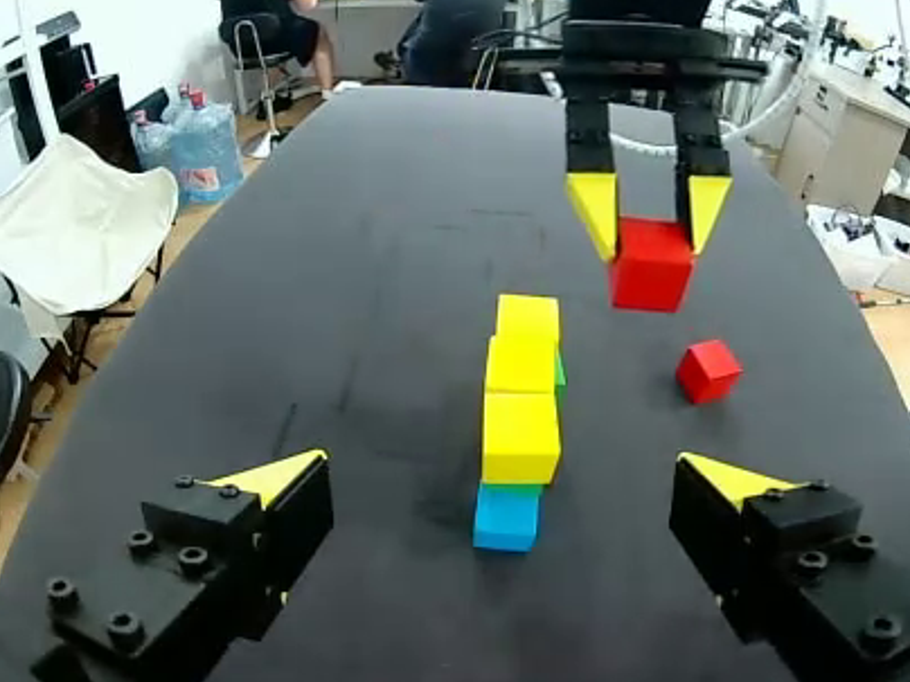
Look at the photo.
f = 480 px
Input: Rotating the image by a half turn, which half holds the red cube at (x=710, y=368), right or left?
A: left
B: right
Output: A
Input: For someone standing behind the camera and facing the same way, is the red cube at (x=710, y=368) to their right or left of the small yellow cube at (x=519, y=361)?
A: right
B: left
Output: A
Input: After turning the picture upside down, would the small yellow cube at (x=519, y=361) end up nearer the bottom edge than the blue cube at (x=505, y=523)?
A: yes
B: no
Output: A
